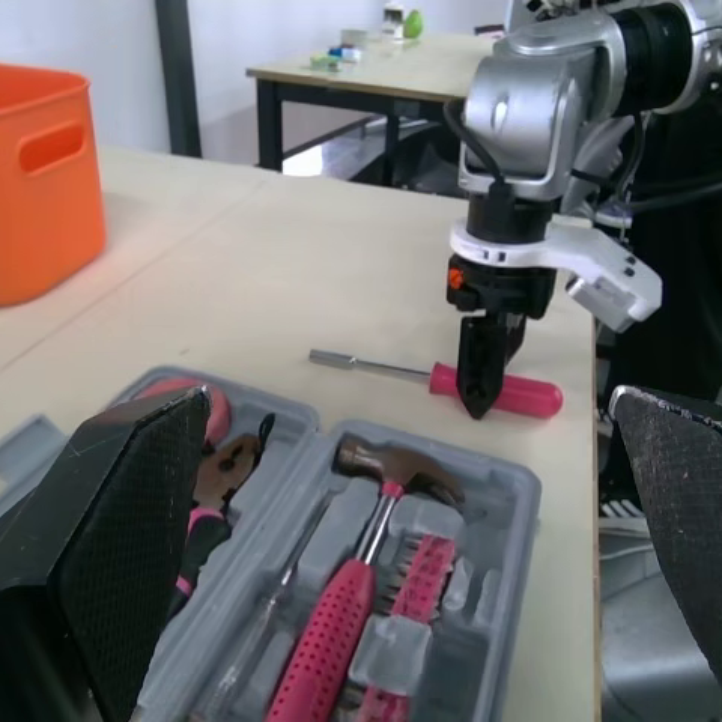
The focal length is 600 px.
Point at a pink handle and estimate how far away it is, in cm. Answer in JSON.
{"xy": [313, 680], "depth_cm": 22.3}
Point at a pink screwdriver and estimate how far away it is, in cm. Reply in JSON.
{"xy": [527, 397], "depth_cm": 38.3}
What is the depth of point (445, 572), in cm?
26.6
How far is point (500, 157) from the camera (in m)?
0.30
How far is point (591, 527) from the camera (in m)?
0.32
